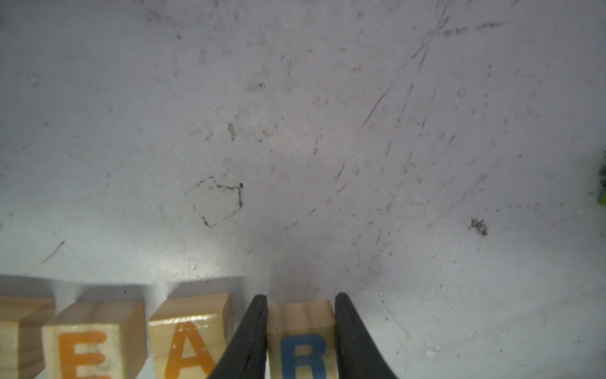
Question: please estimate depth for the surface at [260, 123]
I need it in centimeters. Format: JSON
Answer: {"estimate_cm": 9.8}

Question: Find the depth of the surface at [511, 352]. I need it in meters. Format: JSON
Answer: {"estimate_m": 0.127}

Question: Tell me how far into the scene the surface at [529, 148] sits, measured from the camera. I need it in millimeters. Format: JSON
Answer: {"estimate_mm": 115}

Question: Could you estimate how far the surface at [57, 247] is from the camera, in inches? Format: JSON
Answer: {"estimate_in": 3.7}

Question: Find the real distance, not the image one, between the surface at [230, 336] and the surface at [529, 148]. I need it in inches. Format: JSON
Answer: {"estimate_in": 7.1}

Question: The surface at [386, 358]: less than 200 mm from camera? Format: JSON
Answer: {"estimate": true}

